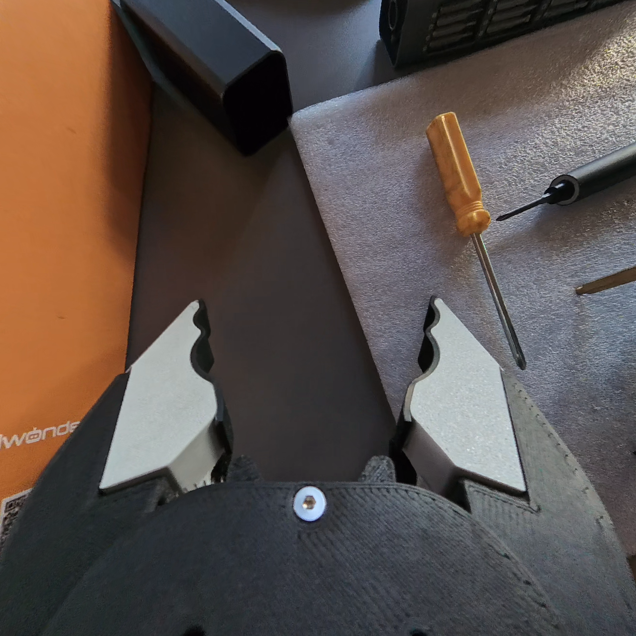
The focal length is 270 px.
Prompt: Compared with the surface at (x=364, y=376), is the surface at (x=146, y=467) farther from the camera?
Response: Nope

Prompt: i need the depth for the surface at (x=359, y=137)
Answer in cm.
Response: 16.9

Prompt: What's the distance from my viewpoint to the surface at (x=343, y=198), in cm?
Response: 16.1

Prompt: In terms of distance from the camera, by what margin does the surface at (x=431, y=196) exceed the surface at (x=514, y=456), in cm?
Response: 9.7

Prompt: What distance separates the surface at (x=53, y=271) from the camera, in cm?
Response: 11.0

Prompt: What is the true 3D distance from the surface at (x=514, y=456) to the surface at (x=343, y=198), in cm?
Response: 14.8

